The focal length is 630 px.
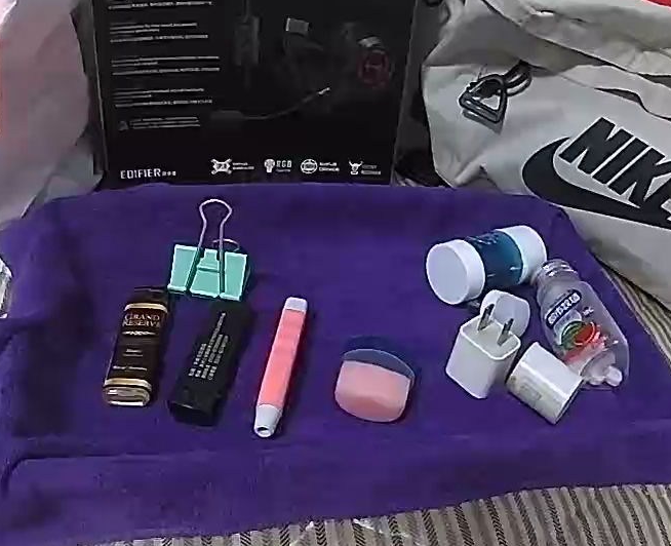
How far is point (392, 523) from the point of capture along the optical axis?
0.25 metres

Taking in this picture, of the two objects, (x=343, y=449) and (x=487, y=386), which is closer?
(x=343, y=449)

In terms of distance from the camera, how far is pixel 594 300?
337 mm

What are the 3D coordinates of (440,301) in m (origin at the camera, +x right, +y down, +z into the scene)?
(0.062, 0.015, 0.373)

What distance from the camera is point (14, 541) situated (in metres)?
0.20

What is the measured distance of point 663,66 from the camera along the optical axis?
0.39m

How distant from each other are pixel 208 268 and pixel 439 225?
0.16 m

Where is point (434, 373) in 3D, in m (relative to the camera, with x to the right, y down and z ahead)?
(0.052, 0.050, 0.323)

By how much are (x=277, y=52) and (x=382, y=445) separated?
280mm

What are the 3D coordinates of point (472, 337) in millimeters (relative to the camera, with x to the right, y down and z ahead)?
(68, 29, 307)

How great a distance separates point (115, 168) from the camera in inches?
16.85

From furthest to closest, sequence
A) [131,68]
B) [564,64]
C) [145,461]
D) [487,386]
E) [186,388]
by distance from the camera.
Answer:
[564,64]
[131,68]
[487,386]
[186,388]
[145,461]

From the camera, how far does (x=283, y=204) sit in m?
0.39

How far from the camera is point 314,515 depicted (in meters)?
0.24

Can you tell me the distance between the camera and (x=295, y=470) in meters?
0.23

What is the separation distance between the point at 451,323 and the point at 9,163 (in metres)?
0.28

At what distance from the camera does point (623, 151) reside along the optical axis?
1.286 ft

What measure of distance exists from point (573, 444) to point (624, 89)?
27.1 centimetres

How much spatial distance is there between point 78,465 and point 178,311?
13.6 cm

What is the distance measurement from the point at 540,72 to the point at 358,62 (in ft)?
0.43

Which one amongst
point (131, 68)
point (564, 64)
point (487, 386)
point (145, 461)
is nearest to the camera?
point (145, 461)

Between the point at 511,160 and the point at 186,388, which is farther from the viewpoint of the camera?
the point at 511,160

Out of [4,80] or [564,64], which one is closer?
[4,80]
